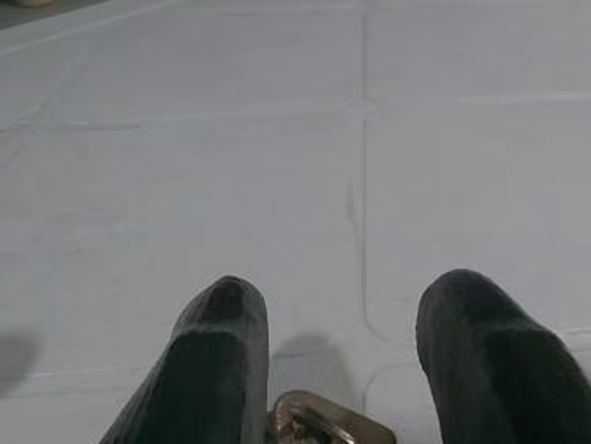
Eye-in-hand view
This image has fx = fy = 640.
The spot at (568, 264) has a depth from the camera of 6.0 in.
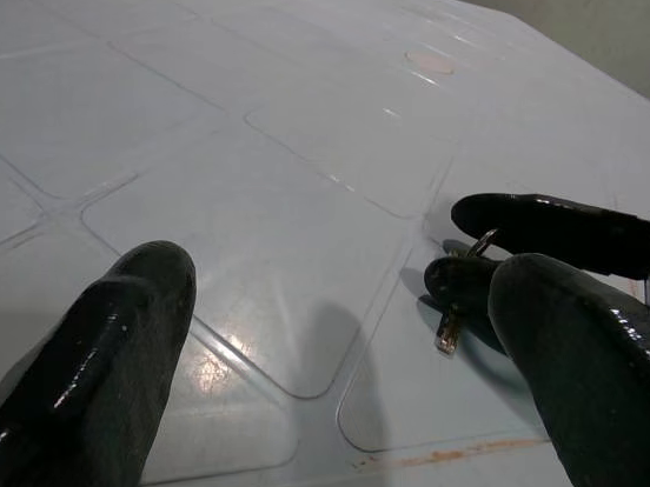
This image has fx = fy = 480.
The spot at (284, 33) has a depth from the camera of 15.2 in.
